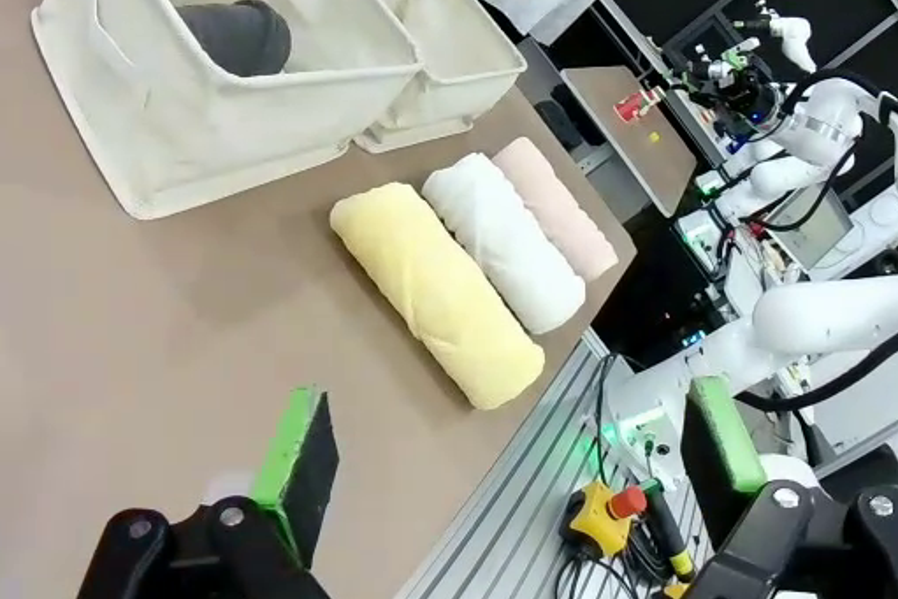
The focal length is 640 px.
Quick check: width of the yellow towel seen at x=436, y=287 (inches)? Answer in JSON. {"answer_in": 3}
